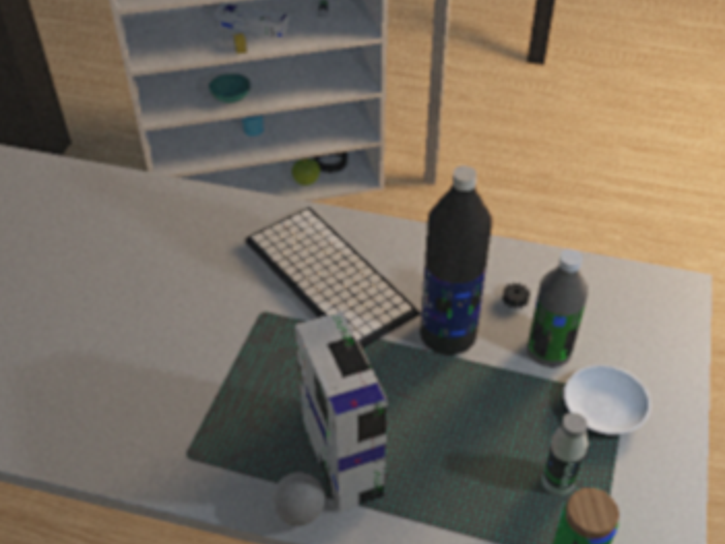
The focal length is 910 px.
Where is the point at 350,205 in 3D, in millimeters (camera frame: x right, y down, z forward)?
(-35, -191, 2671)

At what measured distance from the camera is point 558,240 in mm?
2566

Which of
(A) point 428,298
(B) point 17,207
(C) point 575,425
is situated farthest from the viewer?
(B) point 17,207

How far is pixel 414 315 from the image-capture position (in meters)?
1.402

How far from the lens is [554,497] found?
1.188 m

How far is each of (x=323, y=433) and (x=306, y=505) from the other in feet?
0.299

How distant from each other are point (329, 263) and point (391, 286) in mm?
109

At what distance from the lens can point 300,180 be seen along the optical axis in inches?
105.27

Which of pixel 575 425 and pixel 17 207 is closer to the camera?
pixel 575 425

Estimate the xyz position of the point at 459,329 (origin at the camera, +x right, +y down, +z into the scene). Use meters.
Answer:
(0.141, 0.084, 1.319)

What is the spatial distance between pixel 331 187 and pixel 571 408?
1562 mm

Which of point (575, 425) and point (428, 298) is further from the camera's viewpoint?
point (428, 298)

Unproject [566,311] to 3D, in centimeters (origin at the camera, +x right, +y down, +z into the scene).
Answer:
(28.2, 5.4, 125.4)

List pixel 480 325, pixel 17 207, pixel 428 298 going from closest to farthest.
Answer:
pixel 428 298 < pixel 480 325 < pixel 17 207

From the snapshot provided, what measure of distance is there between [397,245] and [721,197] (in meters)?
1.551

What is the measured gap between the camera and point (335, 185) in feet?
8.915

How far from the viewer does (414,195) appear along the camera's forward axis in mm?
2703

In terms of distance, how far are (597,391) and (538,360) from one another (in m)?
0.098

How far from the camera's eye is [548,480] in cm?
118.3

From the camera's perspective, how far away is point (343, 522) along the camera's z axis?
116.5 cm

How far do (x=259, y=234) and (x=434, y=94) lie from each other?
3.721 feet

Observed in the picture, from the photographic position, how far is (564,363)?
134.3cm
